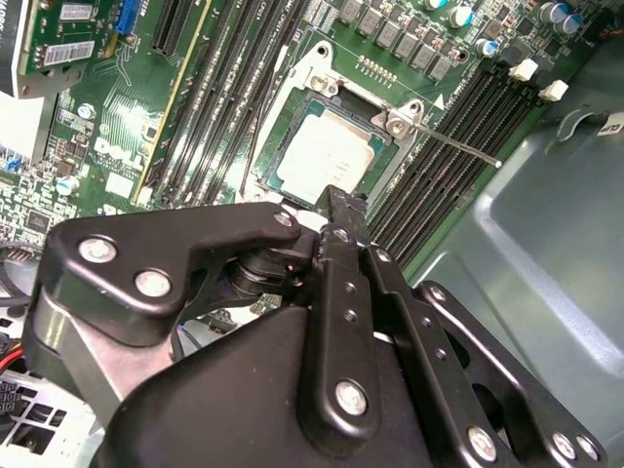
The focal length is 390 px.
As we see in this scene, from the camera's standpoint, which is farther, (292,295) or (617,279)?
(617,279)

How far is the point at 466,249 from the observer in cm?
21.9

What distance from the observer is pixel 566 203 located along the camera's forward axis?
0.575 ft

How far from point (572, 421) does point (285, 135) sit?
0.551 feet

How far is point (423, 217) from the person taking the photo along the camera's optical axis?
23.0 cm

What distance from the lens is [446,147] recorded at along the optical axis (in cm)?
21.1

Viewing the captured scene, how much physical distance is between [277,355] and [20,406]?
9.60 inches

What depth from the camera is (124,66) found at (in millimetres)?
188

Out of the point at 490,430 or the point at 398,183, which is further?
the point at 398,183

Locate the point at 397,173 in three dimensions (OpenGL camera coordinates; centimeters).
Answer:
(4.9, 3.3, -21.9)

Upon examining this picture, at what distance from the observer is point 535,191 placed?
7.75 inches

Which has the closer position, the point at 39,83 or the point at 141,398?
the point at 141,398

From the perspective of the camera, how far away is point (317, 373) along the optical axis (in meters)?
0.065

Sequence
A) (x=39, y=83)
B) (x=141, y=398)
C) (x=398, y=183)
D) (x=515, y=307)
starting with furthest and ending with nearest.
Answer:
(x=398, y=183), (x=515, y=307), (x=39, y=83), (x=141, y=398)

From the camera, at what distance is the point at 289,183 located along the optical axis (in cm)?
21.2

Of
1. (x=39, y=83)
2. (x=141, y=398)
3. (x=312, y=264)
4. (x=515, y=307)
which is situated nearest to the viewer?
(x=141, y=398)

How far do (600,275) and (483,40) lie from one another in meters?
0.119

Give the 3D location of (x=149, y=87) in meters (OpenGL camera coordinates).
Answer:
(-0.081, 0.073, -0.193)

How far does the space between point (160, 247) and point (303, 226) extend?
59 mm

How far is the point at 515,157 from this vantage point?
0.215m

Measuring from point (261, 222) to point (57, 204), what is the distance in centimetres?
17.8

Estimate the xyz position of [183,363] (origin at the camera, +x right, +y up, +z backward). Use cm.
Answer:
(-2.1, -2.2, -6.4)

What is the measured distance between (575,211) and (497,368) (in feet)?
0.352
